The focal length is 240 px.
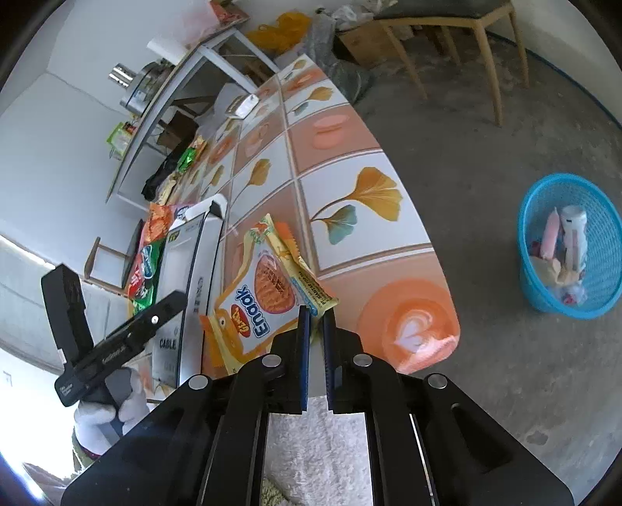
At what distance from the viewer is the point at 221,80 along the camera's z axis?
1.41 metres

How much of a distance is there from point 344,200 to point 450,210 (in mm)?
540

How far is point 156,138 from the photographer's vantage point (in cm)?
147.3

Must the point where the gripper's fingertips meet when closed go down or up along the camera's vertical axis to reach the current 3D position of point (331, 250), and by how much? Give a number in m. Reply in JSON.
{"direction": "up", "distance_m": 0.039}

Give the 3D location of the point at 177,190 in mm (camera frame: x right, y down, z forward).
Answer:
(-365, -167, 532)

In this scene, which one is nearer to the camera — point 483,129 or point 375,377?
point 375,377

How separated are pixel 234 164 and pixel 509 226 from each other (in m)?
0.63

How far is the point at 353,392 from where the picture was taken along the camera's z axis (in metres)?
0.07

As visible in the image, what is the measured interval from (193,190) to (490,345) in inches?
28.78

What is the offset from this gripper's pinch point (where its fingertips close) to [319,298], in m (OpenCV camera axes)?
(0.000, -0.012, 0.003)

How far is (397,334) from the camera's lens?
0.12m

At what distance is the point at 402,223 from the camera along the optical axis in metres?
0.15

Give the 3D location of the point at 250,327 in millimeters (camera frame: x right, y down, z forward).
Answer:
(-47, 52, 160)

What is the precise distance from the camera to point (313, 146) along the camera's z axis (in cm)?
22.5

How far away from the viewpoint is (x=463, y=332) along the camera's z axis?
1.514 ft

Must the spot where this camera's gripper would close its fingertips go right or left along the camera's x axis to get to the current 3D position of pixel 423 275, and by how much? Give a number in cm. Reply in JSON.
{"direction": "right", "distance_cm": 6.0}

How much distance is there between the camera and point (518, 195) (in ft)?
1.50

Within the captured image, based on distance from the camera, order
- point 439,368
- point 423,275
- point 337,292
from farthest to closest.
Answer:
point 439,368 > point 337,292 > point 423,275

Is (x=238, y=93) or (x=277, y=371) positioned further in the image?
(x=238, y=93)

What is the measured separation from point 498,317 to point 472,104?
73.9 cm

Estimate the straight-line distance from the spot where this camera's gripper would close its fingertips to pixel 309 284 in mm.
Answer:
23

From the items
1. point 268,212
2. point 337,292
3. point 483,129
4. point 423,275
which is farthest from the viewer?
point 483,129

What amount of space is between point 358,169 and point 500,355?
1.714 feet

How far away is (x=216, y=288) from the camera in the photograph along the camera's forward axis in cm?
23.0

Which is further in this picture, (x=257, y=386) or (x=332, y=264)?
(x=332, y=264)

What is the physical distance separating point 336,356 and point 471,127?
86.7 centimetres

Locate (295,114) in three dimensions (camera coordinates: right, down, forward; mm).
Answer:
(-29, -188, 281)
